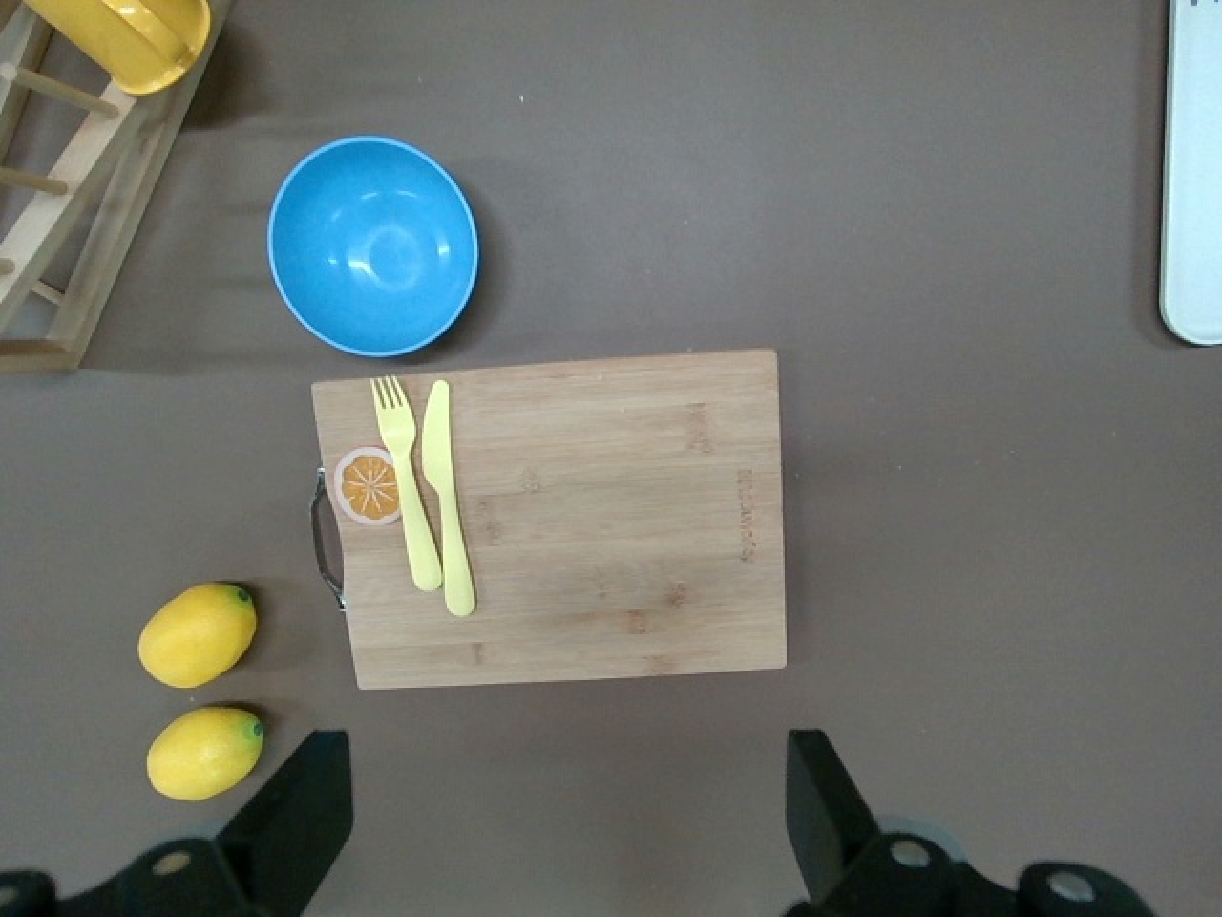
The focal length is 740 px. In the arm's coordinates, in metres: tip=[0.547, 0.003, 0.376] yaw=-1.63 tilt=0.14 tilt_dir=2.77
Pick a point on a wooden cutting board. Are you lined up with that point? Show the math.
Wooden cutting board: at (621, 478)
Spot straight below the gripper: (624, 439)
Error right in the picture ≈ -0.002 m
Error up in the picture ≈ -0.028 m
Picture right, in the arm's axes = (cos(yaw), sin(yaw)) = (cos(-1.63), sin(-1.63)) = (-0.059, -0.998)
Picture up, in the arm's axes = (-sin(yaw), cos(yaw)) = (0.998, -0.059)
Move = error right * picture right + error up * picture up = -0.002 * (-0.059, -0.998) + (-0.028) * (0.998, -0.059) = (-0.028, 0.004) m
New position = tip + move = (0.547, 0.003) + (-0.028, 0.004) = (0.519, 0.007) m
Distance to move = sqrt((-0.028)^2 + 0.004^2) = 0.028 m
Lined up (within 0.02 m)? 0.028 >= 0.02, so no
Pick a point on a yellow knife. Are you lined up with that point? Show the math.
Yellow knife: at (434, 440)
Spot straight below the gripper: (624, 439)
Error right in the picture ≈ -0.134 m
Error up in the picture ≈ 0.001 m
Picture right, in the arm's axes = (cos(yaw), sin(yaw)) = (cos(-1.63), sin(-1.63)) = (-0.059, -0.998)
Picture up, in the arm's axes = (-sin(yaw), cos(yaw)) = (0.998, -0.059)
Move = error right * picture right + error up * picture up = -0.134 * (-0.059, -0.998) + 0.001 * (0.998, -0.059) = (0.009, 0.134) m
New position = tip + move = (0.547, 0.003) + (0.009, 0.134) = (0.556, 0.137) m
Distance to move = sqrt(0.009^2 + 0.134^2) = 0.134 m
Lined up (within 0.02 m)? 0.134 >= 0.02, so no
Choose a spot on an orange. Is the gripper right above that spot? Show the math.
Orange: at (367, 488)
Spot straight below the gripper: (624, 439)
Error right in the picture ≈ -0.185 m
Error up in the picture ≈ -0.032 m
Picture right, in the arm's axes = (cos(yaw), sin(yaw)) = (cos(-1.63), sin(-1.63)) = (-0.059, -0.998)
Picture up, in the arm's axes = (-sin(yaw), cos(yaw)) = (0.998, -0.059)
Move = error right * picture right + error up * picture up = -0.185 * (-0.059, -0.998) + (-0.032) * (0.998, -0.059) = (-0.021, 0.187) m
New position = tip + move = (0.547, 0.003) + (-0.021, 0.187) = (0.526, 0.190) m
Distance to move = sqrt((-0.021)^2 + 0.187^2) = 0.188 m
Lined up (within 0.02 m)? 0.188 >= 0.02, so no
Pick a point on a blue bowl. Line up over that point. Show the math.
Blue bowl: at (371, 228)
Spot straight below the gripper: (624, 439)
Error right in the picture ≈ -0.168 m
Error up in the picture ≈ 0.146 m
Picture right, in the arm's axes = (cos(yaw), sin(yaw)) = (cos(-1.63), sin(-1.63)) = (-0.059, -0.998)
Picture up, in the arm's axes = (-sin(yaw), cos(yaw)) = (0.998, -0.059)
Move = error right * picture right + error up * picture up = -0.168 * (-0.059, -0.998) + 0.146 * (0.998, -0.059) = (0.156, 0.159) m
New position = tip + move = (0.547, 0.003) + (0.156, 0.159) = (0.703, 0.162) m
Distance to move = sqrt(0.156^2 + 0.159^2) = 0.223 m
Lined up to begin with (within 0.02 m)? 0.223 >= 0.02, so no
